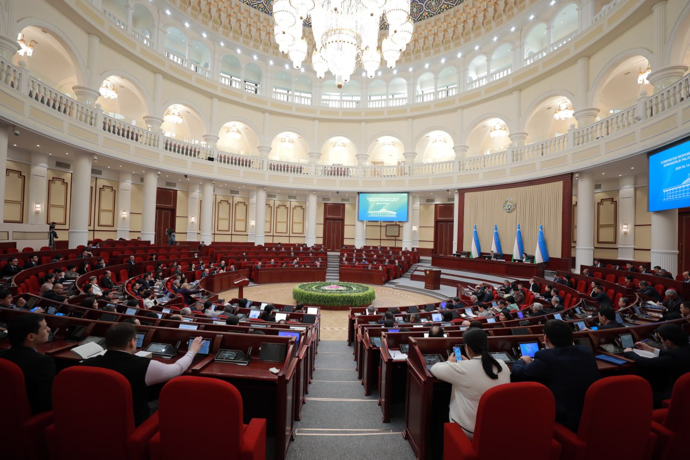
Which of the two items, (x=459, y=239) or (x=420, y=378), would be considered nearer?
(x=420, y=378)

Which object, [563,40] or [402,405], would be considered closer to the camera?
[402,405]

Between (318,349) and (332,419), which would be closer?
(332,419)

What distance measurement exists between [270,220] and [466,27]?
577 inches

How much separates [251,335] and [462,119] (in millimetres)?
16288

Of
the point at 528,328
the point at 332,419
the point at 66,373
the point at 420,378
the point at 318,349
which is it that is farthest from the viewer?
the point at 318,349

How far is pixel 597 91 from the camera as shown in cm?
1091

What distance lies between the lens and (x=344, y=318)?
876 centimetres

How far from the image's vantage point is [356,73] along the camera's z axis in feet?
61.6

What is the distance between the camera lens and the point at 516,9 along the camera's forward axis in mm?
13875

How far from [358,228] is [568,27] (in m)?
12.9

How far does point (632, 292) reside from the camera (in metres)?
6.83

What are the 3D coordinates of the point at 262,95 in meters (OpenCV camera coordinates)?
(-4.50, -7.33, 17.77)

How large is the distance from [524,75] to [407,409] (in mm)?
14987

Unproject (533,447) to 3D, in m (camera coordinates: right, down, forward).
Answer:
(1.01, 1.16, 1.74)

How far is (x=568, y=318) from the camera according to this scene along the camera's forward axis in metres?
5.17

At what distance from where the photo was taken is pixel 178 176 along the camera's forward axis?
605 inches

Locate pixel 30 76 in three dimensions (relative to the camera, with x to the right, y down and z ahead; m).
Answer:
(-8.08, -3.94, 8.41)

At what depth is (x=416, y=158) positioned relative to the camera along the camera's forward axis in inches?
784

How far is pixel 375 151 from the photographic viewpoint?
70.6 ft

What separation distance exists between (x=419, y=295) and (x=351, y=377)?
23.6 feet

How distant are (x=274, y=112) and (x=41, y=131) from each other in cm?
1089

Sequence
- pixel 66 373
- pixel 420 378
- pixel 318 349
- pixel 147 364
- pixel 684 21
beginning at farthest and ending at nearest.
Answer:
pixel 684 21 > pixel 318 349 > pixel 420 378 > pixel 147 364 > pixel 66 373
